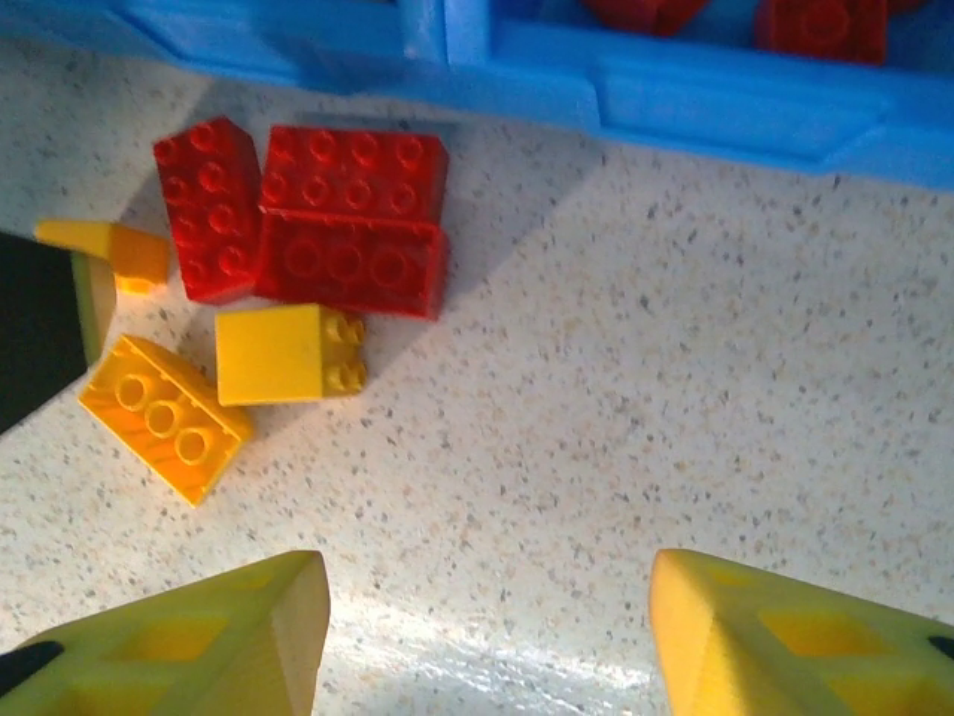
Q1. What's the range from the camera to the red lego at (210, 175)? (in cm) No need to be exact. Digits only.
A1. 21

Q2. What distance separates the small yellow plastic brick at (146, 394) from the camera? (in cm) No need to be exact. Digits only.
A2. 21

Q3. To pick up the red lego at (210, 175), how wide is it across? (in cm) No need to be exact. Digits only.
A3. 3

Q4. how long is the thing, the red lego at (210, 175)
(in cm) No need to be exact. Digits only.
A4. 6

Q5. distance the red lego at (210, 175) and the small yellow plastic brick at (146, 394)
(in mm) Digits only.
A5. 84

